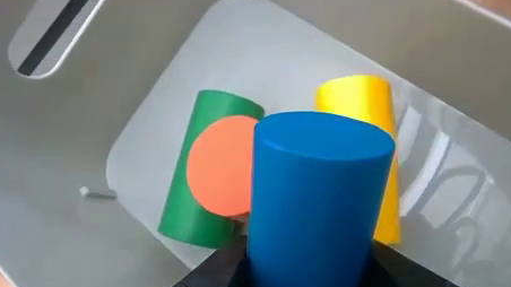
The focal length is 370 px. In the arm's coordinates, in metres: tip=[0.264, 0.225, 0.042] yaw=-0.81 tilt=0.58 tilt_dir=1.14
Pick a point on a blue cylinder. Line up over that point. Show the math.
Blue cylinder: pixel (321, 202)
Where the gripper would land: (299, 258)
Error right in the picture ~ 0.010 m
Error up in the picture ~ 0.011 m
Picture right, in the arm's axes = (cos(yaw), sin(yaw)) = (cos(-0.81), sin(-0.81)) = (0.689, -0.724)
Picture up, in the arm's axes = (-sin(yaw), cos(yaw)) = (0.724, 0.689)
Move = error right * picture right + error up * picture up = 0.010 * (0.689, -0.724) + 0.011 * (0.724, 0.689) = (0.015, 0.000) m
Target = tip + move = (0.264, 0.225) + (0.015, 0.000) = (0.279, 0.225) m
Length of the move = sqrt(0.015**2 + 0.000**2) = 0.015 m
Lined up before moving (within 0.02 m)? 0.015 < 0.02, so yes
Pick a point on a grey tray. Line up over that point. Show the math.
Grey tray: pixel (3, 136)
Where the gripper would land: (299, 258)
Error right in the picture ~ -0.116 m
Error up in the picture ~ 0.049 m
Picture right, in the arm's axes = (cos(yaw), sin(yaw)) = (cos(-0.81), sin(-0.81)) = (0.689, -0.724)
Picture up, in the arm's axes = (-sin(yaw), cos(yaw)) = (0.724, 0.689)
Move = error right * picture right + error up * picture up = -0.116 * (0.689, -0.724) + 0.049 * (0.724, 0.689) = (-0.044, 0.118) m
Target = tip + move = (0.264, 0.225) + (-0.044, 0.118) = (0.220, 0.343) m
Length of the move = sqrt((-0.044)**2 + 0.118**2) = 0.126 m
Lined up before moving (within 0.02 m)? 0.126 >= 0.02, so no
